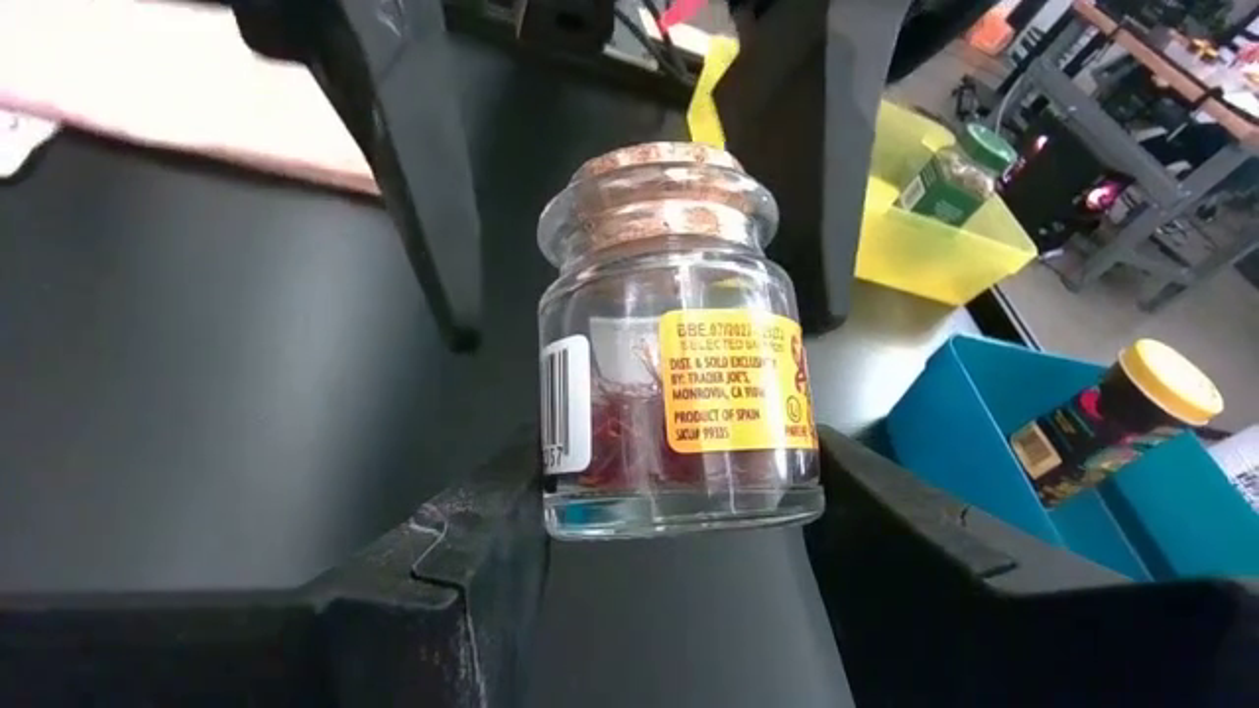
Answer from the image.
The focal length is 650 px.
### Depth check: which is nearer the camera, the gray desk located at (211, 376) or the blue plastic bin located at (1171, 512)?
the gray desk

